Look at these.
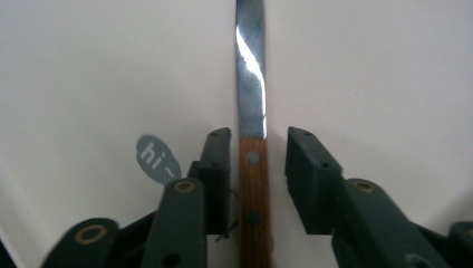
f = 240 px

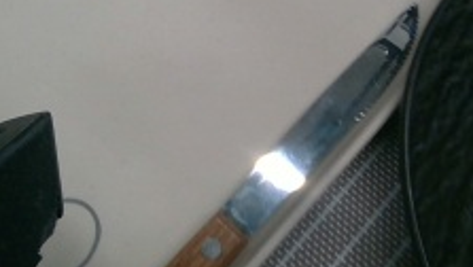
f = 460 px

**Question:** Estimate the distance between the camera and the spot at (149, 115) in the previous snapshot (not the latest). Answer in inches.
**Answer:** 5.2 in.

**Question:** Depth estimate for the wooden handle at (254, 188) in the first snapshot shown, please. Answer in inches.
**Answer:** 4.5 in.

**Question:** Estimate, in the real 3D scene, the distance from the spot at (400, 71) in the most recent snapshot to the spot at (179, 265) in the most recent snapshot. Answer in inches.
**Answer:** 3.9 in.

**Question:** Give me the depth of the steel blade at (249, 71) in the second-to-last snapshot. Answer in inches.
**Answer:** 5.0 in.

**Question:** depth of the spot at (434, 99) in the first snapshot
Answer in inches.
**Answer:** 4.5 in.

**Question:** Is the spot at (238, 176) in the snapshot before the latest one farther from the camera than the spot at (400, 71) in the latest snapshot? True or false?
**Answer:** False.

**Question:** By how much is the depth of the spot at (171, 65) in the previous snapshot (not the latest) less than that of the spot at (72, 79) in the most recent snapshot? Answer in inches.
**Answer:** 1.3 in.

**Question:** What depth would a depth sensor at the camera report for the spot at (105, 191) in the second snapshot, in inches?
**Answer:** 6.1 in.

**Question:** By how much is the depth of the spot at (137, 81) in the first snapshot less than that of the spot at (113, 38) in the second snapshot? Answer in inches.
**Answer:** 1.4 in.

